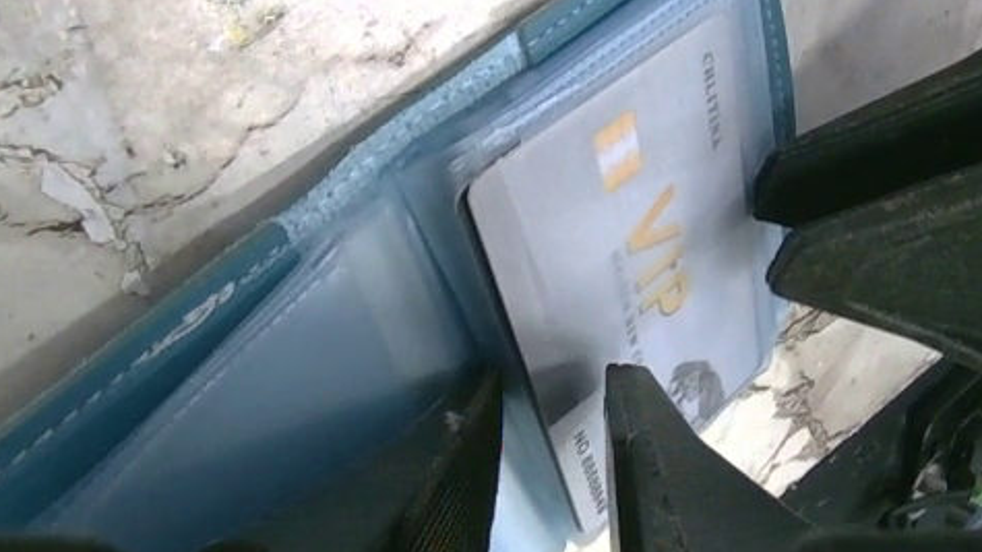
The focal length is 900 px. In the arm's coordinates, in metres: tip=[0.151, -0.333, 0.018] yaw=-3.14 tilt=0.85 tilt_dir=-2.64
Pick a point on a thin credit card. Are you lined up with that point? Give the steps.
Thin credit card: pixel (621, 236)
Going straight down, the gripper lands at: (552, 381)
Gap right in the picture ≈ 0.014 m
Gap up in the picture ≈ 0.022 m
Picture right, in the arm's axes = (cos(yaw), sin(yaw)) = (cos(-3.14), sin(-3.14)) = (-1.000, -0.002)
Picture up, in the arm's axes = (-sin(yaw), cos(yaw)) = (0.002, -1.000)
Move = gap right × picture right + gap up × picture up = 0.014 × (-1.000, -0.002) + 0.022 × (0.002, -1.000) = (-0.014, -0.022) m
New position = tip + move = (0.151, -0.333) + (-0.014, -0.022) = (0.137, -0.355) m
Length of the move = √((-0.014)² + (-0.022)²) = 0.026 m
Lined up (within 0.02 m)? 0.026 ≥ 0.02, so no
